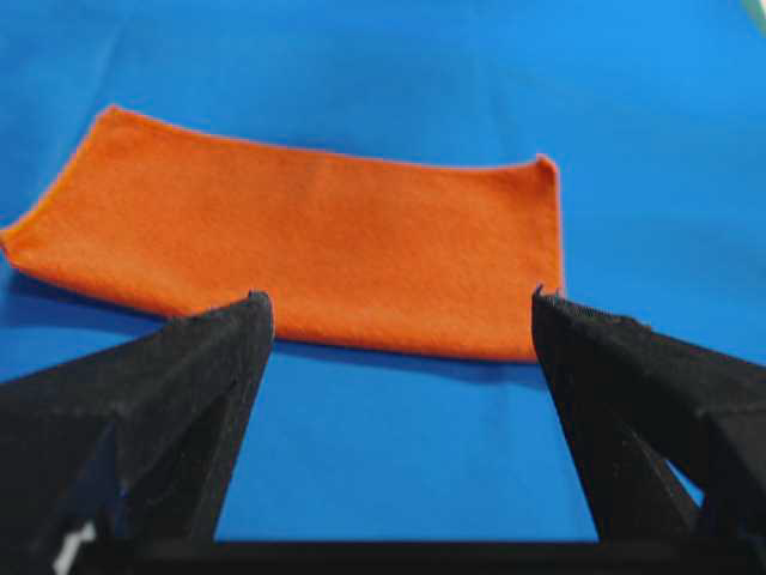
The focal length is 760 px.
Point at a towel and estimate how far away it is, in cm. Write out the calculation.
Position in the image: (312, 240)
Edge pixels: (35, 205), (561, 264)
Size in the image = √((561 − 35)² + (264 − 205)²) = 529 px
Actual size ≈ 29.9 cm
Distance = focal length × actual size / size in the image = 760 × 29.9 / 529 = 43.0 cm
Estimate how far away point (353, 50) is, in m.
0.583
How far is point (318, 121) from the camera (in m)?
0.519
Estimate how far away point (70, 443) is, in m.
0.090
